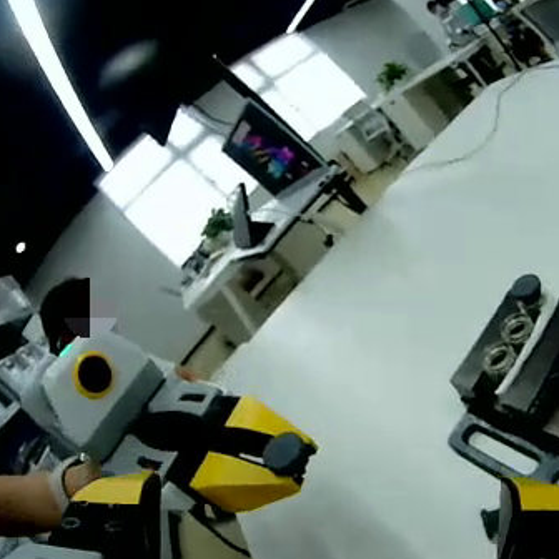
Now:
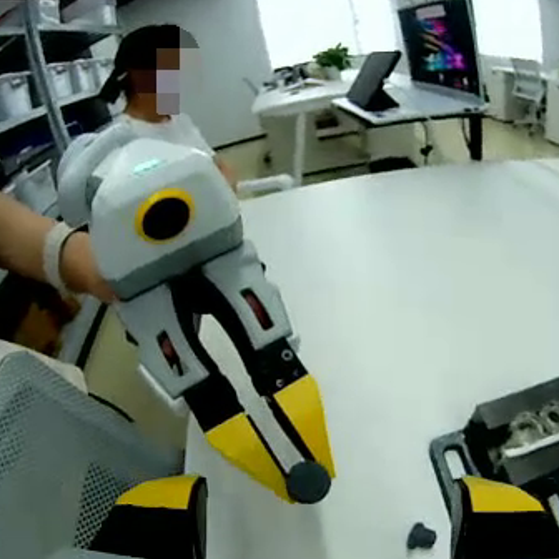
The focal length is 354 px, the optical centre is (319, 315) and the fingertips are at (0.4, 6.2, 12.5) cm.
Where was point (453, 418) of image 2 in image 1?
[456, 408]
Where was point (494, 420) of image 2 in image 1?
[471, 379]
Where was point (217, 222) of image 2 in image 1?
[135, 364]
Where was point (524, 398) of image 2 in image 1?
[484, 341]
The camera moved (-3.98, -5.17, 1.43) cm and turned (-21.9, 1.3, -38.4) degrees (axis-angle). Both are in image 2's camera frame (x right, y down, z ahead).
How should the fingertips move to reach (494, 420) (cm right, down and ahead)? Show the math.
Match in image 1: (471, 379)
Lens distortion: large, but it mostly cancels out here
Without the rotation = (471, 379) rotated by (21.9, -1.3, 38.4) degrees = (430, 327)
Parallax in y = 327 - 420 = -93 px
Pixels from centre = 327 - 315 = 12 px
Depth = (focal length × move down - pixels from centre × move ahead) / parallax = (354 × (-5.17) - 12 × 1.43) / (-93) = (-1830.18 - 17.16) / (-93) = -1847.34 / (-93) = 19.9 cm
Right of the camera ≈ 11.2 cm
Down from the camera ≈ 6.7 cm
From the fingertips = (right, down, depth) - fingertips = (11.2, 6.7, 19.9) - (0.4, 6.2, 12.5) = (10.8, 0.5, 7.4) cm
Between the fingers? no
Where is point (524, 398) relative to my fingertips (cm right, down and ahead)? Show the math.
Match in image 1: (484, 341)
Lens distortion: large, but it mostly cancels out here
Without the rotation = (484, 341) rotated by (21.9, -1.3, 38.4) degrees = (466, 308)
Parallax in y = 308 - 398 = -90 px
Pixels from centre = 308 - 315 = -7 px
Depth = (focal length × move down - pixels from centre × move ahead) / parallax = (354 × (-5.17) - (-7) × 1.43) / (-90) = (-1830.18 - (-10.01)) / (-90) = -1820.17 / (-90) = 20.2 cm
Right of the camera ≈ 13.6 cm
Down from the camera ≈ 5.5 cm
From the fingertips = (right, down, depth) - fingertips = (13.6, 5.5, 20.2) - (0.4, 6.2, 12.5) = (13.2, -0.7, 7.7) cm
Between the fingers? no
